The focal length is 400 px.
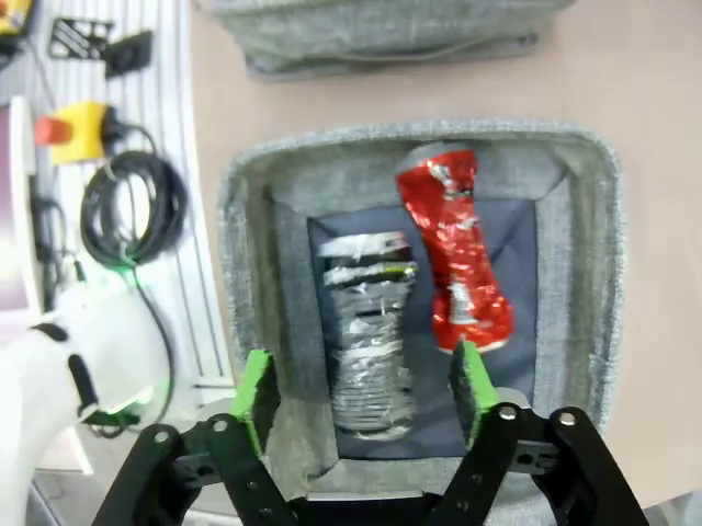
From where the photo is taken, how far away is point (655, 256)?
25.1cm

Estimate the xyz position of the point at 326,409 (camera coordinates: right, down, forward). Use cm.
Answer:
(-2.0, 11.0, 30.4)

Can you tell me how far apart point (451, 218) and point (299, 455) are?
224 millimetres

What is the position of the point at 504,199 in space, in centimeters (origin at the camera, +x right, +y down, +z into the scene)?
(10.4, -4.8, 25.6)

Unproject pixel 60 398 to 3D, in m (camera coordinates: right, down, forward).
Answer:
(-0.277, 0.122, 0.296)

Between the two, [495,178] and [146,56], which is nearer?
[495,178]

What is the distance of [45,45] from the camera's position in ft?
1.450

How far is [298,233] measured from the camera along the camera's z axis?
28.1 centimetres

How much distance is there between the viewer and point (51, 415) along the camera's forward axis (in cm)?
27.9

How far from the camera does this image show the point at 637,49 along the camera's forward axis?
8.77 inches

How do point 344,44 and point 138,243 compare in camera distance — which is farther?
point 138,243

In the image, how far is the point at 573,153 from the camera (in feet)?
0.676

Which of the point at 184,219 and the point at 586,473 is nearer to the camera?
the point at 586,473

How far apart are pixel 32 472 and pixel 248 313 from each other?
293mm

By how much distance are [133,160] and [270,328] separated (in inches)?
12.60

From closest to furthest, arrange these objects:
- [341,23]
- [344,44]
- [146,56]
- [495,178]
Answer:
[341,23], [344,44], [495,178], [146,56]

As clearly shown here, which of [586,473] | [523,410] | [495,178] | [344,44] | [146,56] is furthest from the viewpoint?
[146,56]

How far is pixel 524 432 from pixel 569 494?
0.022 metres

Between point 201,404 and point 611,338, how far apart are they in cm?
47.9

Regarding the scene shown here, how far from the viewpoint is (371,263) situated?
23.2 cm

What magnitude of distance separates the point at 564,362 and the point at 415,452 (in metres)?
0.138

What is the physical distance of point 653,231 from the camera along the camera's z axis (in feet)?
0.814

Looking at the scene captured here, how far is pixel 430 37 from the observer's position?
7.90 inches
